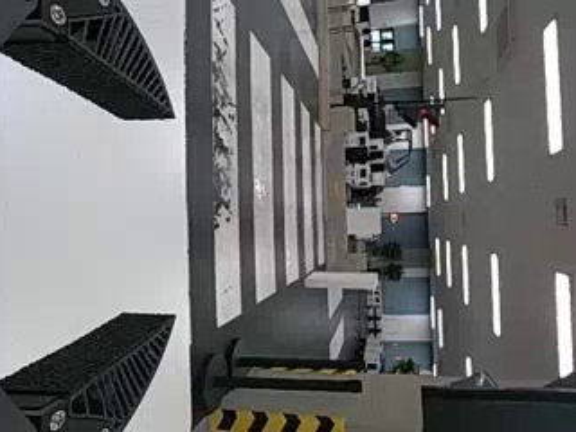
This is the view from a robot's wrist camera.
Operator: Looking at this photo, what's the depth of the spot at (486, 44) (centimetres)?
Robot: 590.6 centimetres
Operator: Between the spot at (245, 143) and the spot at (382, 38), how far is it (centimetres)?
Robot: 1136.1 centimetres
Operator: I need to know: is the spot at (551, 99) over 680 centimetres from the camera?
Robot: no
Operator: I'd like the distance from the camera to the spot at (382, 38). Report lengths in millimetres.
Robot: 12537 millimetres
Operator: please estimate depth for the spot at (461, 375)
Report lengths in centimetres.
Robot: 858.5 centimetres
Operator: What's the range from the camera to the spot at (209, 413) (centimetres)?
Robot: 228.1 centimetres
